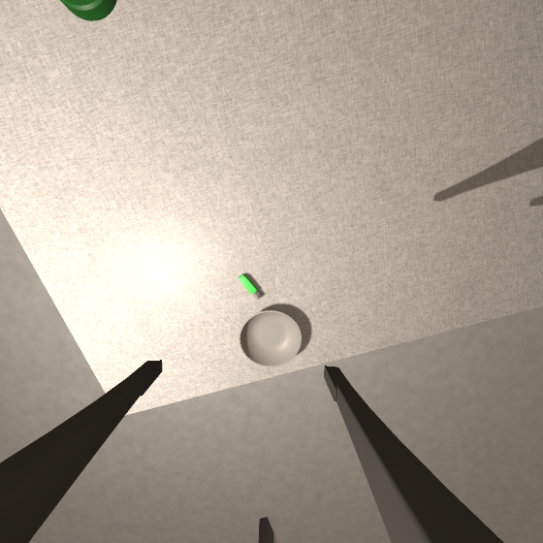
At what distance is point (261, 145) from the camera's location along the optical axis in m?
0.36

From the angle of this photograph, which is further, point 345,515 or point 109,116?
point 345,515

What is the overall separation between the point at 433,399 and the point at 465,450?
1.544 ft

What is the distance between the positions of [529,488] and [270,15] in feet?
9.05

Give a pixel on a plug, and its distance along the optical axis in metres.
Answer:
(250, 286), 0.407 metres

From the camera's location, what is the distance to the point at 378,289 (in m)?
0.42

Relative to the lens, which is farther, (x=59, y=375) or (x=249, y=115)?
(x=59, y=375)

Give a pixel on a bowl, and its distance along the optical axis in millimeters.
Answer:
[270, 338], 442 millimeters

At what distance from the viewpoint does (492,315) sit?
44.1cm

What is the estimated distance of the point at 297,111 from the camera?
0.35 meters

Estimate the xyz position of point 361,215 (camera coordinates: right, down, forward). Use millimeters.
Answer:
(161, -100, 391)

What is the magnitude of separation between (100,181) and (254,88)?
0.30 m

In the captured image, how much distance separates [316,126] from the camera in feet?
1.17

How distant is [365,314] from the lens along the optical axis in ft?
1.43

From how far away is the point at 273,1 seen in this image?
1.044 feet

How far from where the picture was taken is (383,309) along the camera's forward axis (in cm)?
43.5

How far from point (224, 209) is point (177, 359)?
32.1 cm

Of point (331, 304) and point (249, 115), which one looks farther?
point (331, 304)

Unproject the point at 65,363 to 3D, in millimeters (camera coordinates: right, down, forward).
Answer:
(-1126, 501, 1189)
